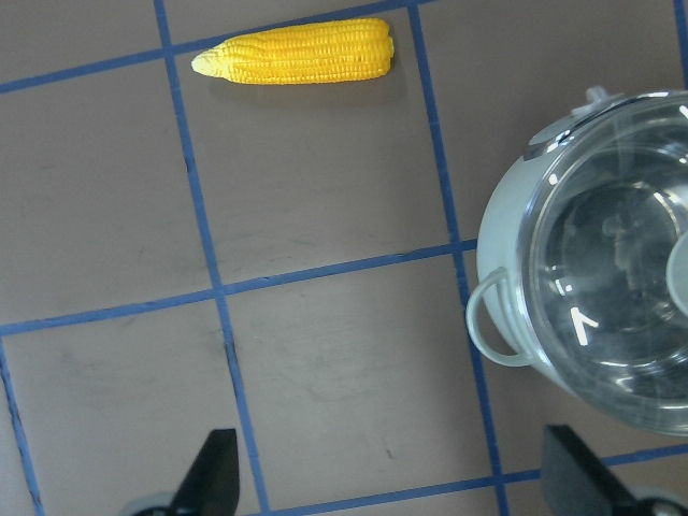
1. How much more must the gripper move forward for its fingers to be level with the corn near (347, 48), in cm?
About 30.0cm
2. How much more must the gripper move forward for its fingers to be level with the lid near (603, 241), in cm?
About 28.4cm
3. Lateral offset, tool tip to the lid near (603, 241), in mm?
Right 214mm
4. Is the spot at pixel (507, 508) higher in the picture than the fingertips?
No
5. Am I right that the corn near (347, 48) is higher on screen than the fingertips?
Yes
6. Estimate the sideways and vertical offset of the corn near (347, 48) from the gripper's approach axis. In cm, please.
Left 1.2cm, then up 21.3cm
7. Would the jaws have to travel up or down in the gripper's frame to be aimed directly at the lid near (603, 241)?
Up
